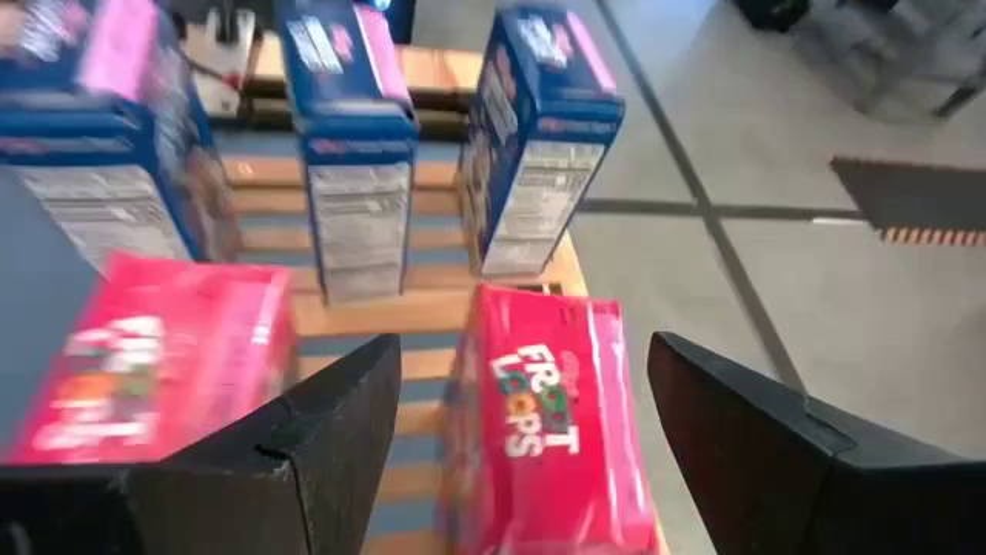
Q1. Is the arm lined up on the red box at (530, 409), give or take 3 cm? Return a boolean.
A1. true

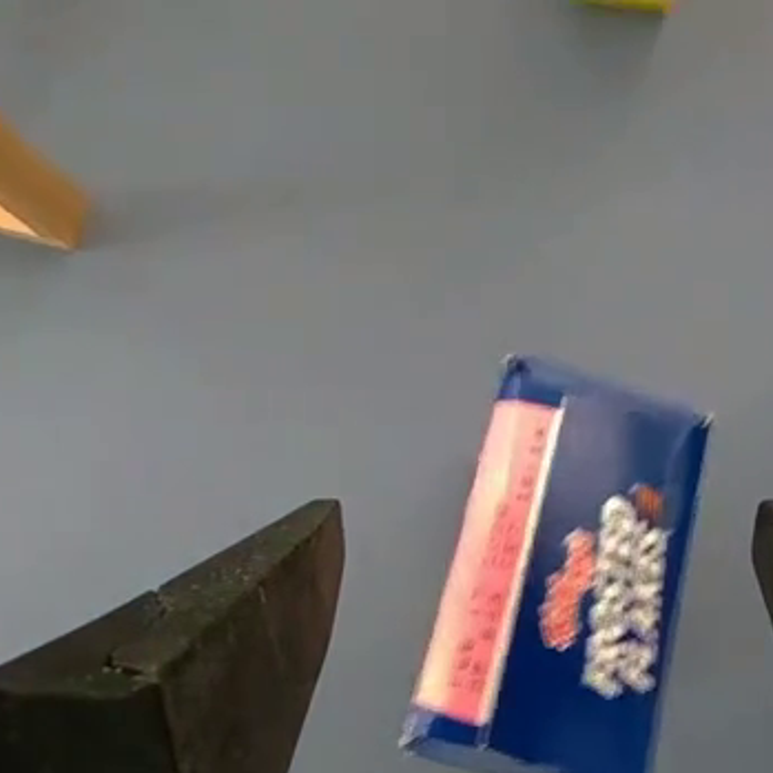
Q2. Is the arm lined up on the blue cereal box at (563, 563), give or take 3 cm? Return a boolean.
A2. true

